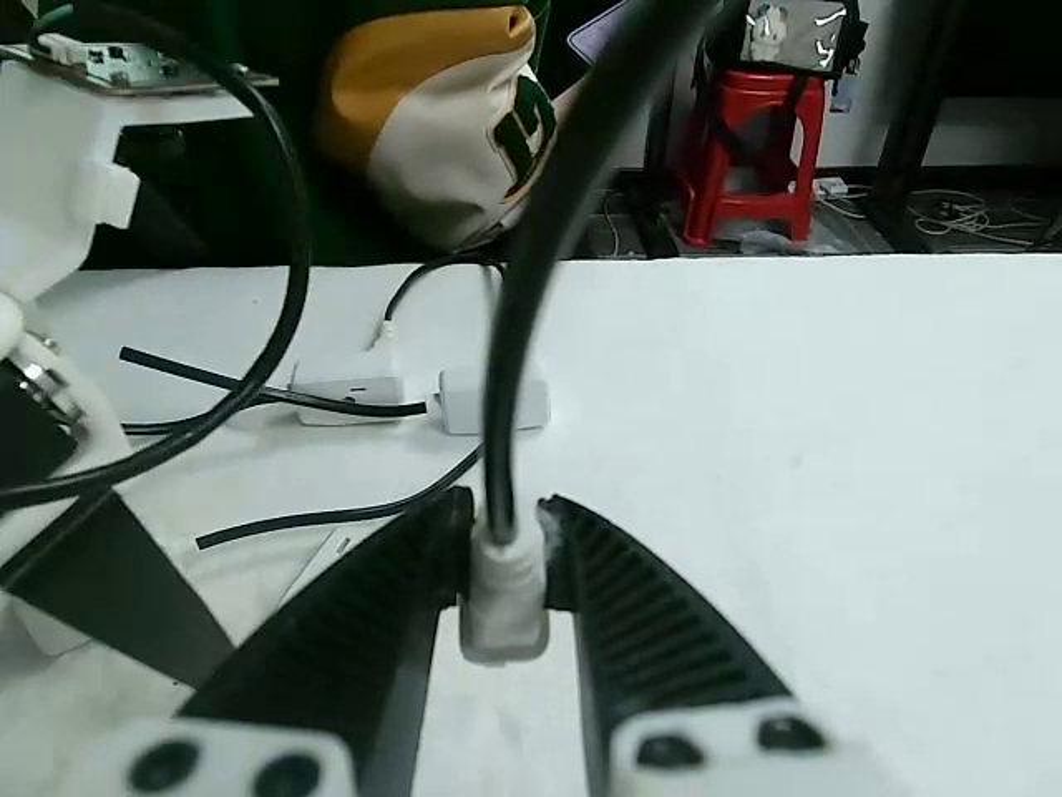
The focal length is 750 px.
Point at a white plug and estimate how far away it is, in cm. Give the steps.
Location: (496, 600)
Edges: (470, 584), (546, 584)
Apparent size = 546 - 470 = 76 px
Real size ~ 1.2 cm
Depth = focal length * real size / apparent size = 750 * 1.2 / 76 = 11.8 cm
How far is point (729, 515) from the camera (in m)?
0.314
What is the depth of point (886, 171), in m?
1.848
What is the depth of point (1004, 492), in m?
0.325
